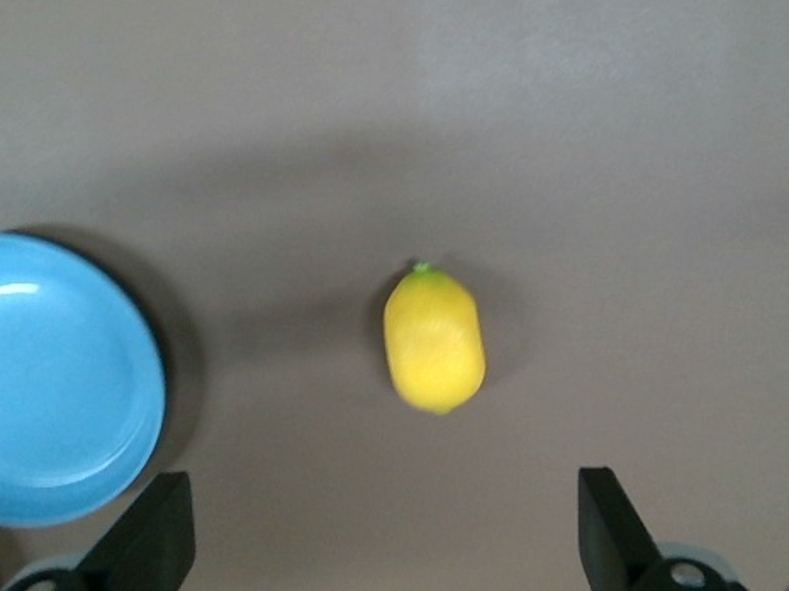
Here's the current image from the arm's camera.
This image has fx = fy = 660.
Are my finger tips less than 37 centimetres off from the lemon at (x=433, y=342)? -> Yes.
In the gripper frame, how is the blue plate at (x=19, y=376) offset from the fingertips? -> Left 26.2 centimetres / down 6.4 centimetres / forward 27.0 centimetres.
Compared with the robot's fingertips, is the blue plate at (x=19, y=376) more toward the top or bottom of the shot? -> Top.
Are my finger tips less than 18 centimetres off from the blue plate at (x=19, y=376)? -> No.
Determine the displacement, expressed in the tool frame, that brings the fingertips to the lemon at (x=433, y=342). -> Right 1.5 centimetres / down 2.5 centimetres / forward 21.4 centimetres.
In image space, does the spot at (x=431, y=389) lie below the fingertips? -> No.
